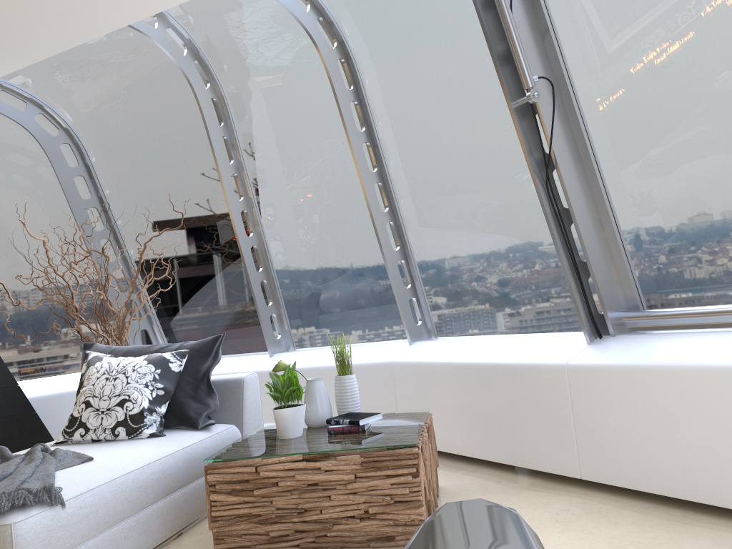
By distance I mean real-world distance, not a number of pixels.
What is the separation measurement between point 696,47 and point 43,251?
5.00m

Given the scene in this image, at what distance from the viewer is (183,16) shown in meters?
4.48

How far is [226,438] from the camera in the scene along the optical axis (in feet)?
12.0

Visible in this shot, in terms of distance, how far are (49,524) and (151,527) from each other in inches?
25.2

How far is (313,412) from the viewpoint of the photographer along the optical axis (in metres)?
3.31

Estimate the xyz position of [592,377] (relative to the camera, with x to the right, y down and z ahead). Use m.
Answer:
(1.09, 0.50, 3.04)

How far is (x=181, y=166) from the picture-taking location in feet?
17.5

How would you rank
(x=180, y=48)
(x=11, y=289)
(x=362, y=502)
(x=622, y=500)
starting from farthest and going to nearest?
(x=11, y=289) > (x=180, y=48) > (x=622, y=500) > (x=362, y=502)

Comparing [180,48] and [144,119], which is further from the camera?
[144,119]

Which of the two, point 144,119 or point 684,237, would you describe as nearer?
point 684,237

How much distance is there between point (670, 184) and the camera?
299 centimetres

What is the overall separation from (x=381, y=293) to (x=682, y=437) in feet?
8.69

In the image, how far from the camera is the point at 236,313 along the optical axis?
5.56m

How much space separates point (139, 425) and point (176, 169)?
2.63m

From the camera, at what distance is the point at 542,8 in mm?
3150

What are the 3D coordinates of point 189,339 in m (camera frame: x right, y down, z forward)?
(-1.63, 0.60, 5.86)

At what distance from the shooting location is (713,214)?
9.44 feet

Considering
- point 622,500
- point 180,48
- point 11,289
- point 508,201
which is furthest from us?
point 11,289

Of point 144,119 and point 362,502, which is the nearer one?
point 362,502

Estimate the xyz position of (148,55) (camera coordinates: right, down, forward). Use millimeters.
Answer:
(-1669, -1680, 4860)

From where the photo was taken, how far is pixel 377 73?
14.2ft

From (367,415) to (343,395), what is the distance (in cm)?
25

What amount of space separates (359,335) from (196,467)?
6.87 ft
